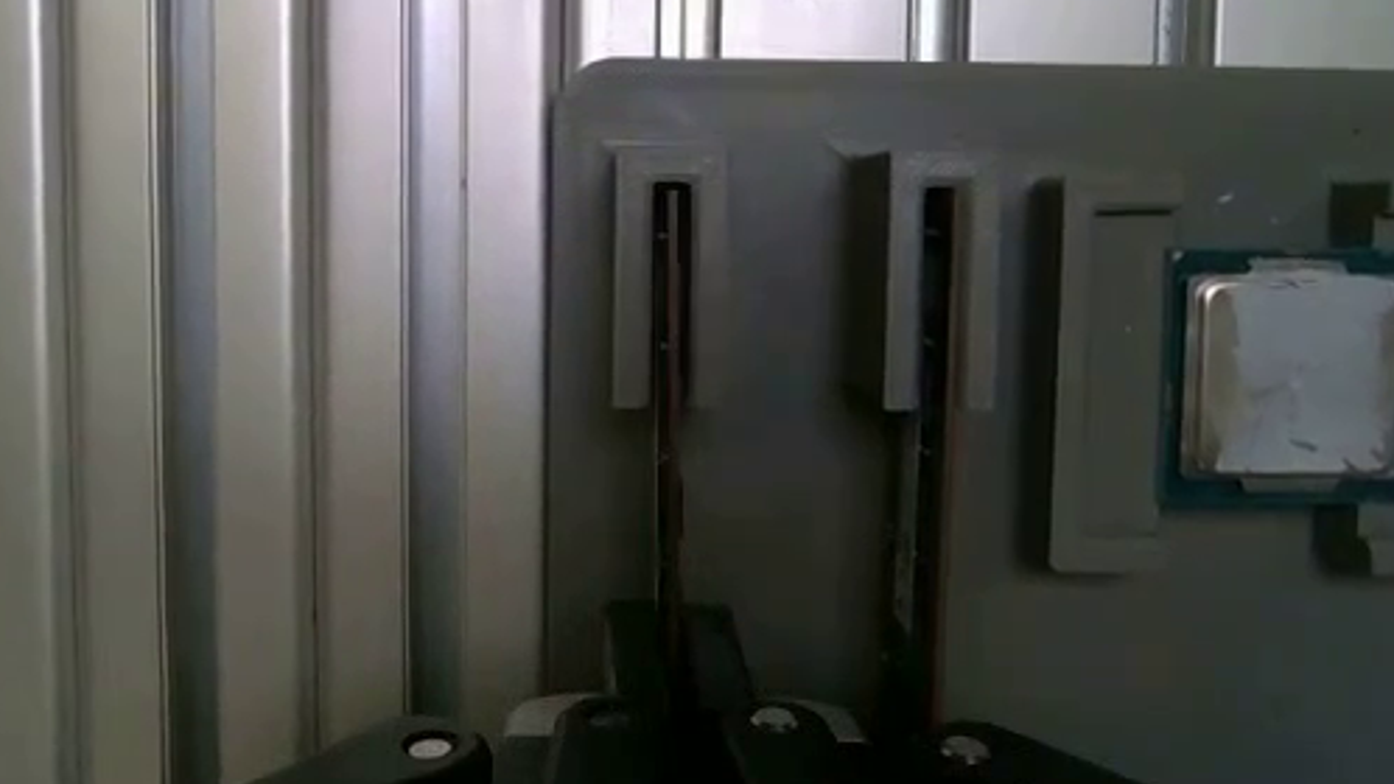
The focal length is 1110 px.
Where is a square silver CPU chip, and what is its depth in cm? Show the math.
Position in the image: (1294, 368)
Endpoints: (1290, 479), (1299, 258)
Apparent size = sqrt((1299 - 1290)^2 + (479 - 258)^2) = 221 px
Real size ≈ 3.2 cm
Depth = focal length * real size / apparent size = 1110 * 3.2 / 221 = 16.1 cm
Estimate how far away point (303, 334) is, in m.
0.17
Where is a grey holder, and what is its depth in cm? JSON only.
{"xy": [799, 511], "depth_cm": 17.0}
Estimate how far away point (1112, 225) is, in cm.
16.0
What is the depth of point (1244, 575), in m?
0.17
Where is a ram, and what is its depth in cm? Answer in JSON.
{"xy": [664, 340], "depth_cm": 15.8}
